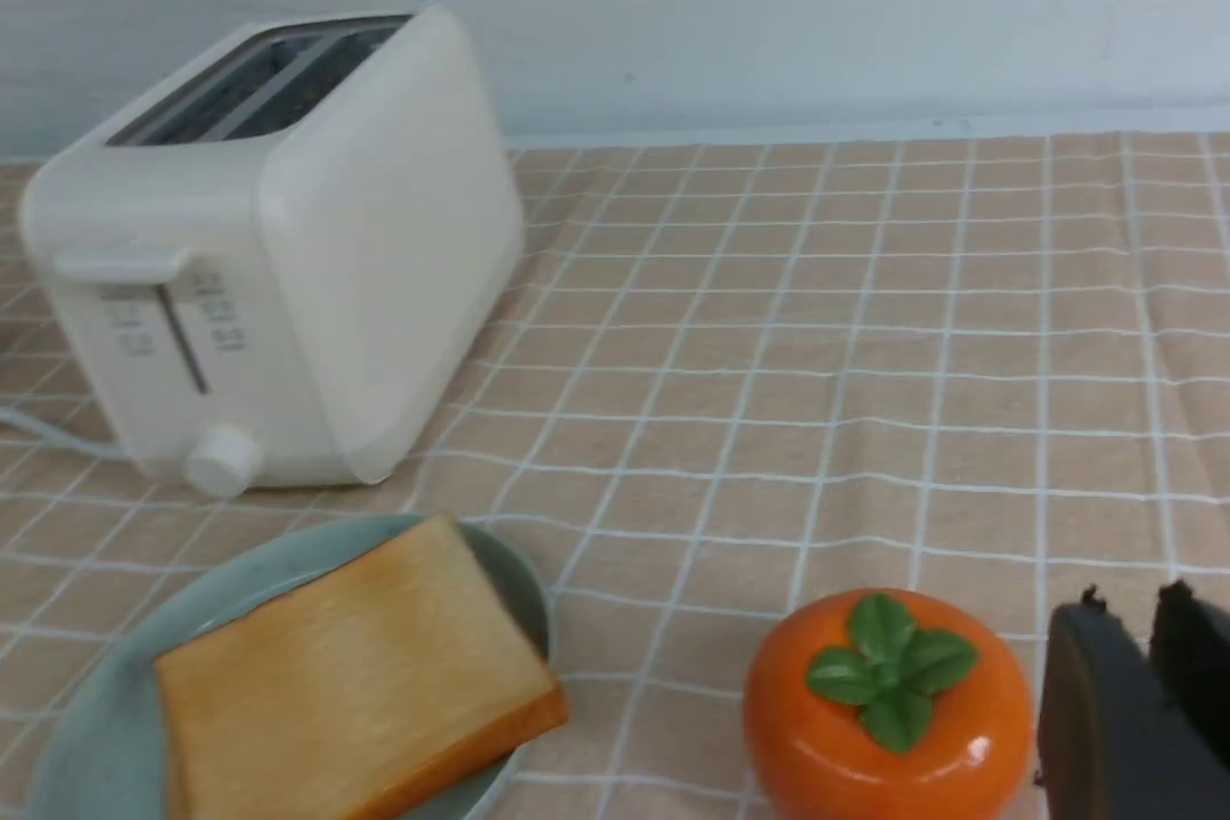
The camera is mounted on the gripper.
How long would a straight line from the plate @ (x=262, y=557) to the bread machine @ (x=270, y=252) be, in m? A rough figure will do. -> 0.13 m
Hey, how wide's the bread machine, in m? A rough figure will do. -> 0.24 m
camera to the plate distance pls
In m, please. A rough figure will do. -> 0.44 m
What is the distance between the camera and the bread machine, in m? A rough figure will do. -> 0.40 m
